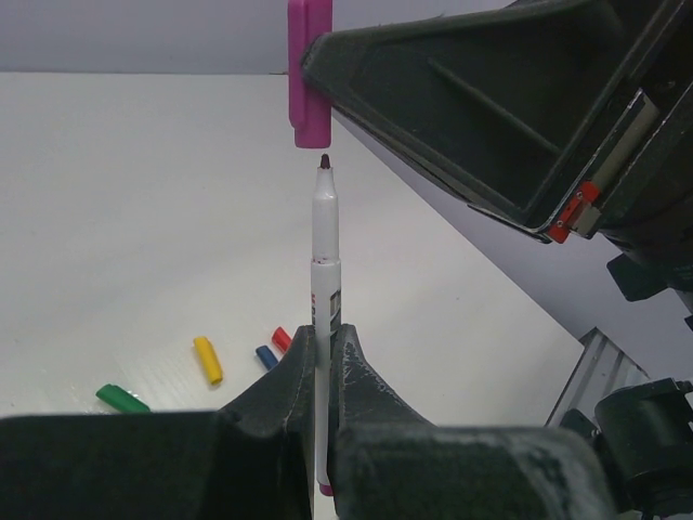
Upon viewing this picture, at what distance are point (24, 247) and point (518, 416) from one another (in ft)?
1.663

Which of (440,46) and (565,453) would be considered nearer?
(565,453)

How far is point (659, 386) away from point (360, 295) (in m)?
0.290

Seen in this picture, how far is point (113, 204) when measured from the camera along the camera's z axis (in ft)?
1.394

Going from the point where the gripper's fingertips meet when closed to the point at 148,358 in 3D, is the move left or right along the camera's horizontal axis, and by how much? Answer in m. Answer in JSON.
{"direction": "left", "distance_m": 0.154}

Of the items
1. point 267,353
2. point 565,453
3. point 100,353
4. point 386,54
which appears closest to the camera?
point 565,453

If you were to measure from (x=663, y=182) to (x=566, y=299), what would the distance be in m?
0.563

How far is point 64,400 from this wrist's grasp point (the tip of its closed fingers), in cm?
24.9

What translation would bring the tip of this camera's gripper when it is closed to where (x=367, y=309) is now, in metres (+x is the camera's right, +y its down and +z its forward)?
(0.026, 0.026, 0.328)

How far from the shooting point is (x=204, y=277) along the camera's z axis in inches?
16.14

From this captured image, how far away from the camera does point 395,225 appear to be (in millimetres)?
615

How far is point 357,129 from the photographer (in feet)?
2.566

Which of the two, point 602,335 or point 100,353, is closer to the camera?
point 100,353

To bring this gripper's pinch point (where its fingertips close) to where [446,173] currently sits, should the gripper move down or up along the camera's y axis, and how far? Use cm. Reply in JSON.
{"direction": "up", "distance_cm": 5.2}

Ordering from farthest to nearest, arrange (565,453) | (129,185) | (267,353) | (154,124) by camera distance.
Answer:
(154,124) → (129,185) → (267,353) → (565,453)

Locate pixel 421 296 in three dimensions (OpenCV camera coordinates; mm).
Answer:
(88, 41, 531)

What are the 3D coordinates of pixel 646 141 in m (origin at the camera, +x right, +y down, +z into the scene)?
(0.087, -0.036, 0.122)

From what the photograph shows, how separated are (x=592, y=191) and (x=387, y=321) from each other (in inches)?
14.22

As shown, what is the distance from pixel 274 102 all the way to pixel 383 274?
1.265 feet

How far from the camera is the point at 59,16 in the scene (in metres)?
0.519

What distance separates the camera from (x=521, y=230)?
0.454 ft

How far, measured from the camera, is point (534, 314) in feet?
2.004

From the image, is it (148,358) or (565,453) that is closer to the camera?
(565,453)

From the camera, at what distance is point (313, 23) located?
0.110 m

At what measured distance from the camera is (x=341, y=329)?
0.136 m

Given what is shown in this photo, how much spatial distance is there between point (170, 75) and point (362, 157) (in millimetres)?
323

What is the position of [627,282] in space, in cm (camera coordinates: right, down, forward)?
(14.2, 1.0, 21.5)
